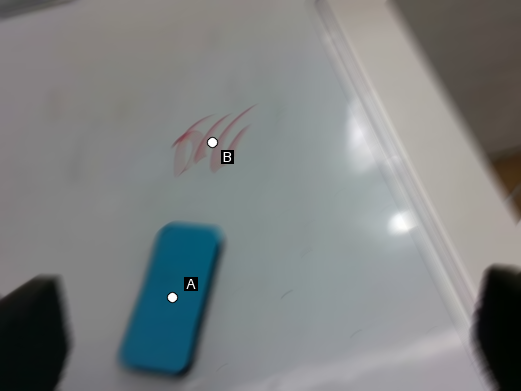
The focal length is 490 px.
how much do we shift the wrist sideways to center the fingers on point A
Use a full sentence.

To be in line with point A, the fingertips should slide 6.9cm to the left.

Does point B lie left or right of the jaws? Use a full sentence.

To center on point B, the arm must translate left.

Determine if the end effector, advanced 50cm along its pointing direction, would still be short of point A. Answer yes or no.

no

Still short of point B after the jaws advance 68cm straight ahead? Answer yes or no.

no

